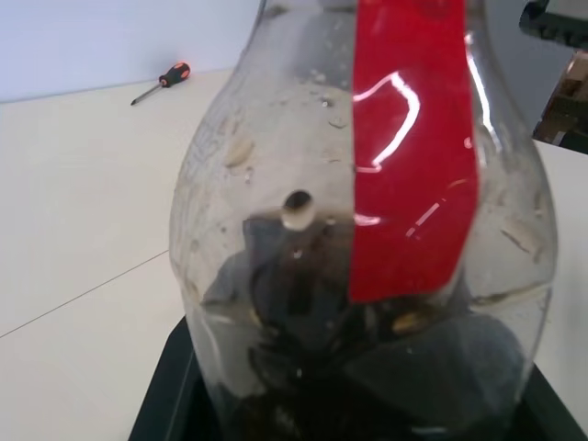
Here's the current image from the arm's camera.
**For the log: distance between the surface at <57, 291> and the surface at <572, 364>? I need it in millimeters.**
335 mm

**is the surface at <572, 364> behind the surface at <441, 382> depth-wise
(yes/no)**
yes

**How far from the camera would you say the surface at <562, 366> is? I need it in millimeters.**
225 mm

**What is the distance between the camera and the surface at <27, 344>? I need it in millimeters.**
198 mm

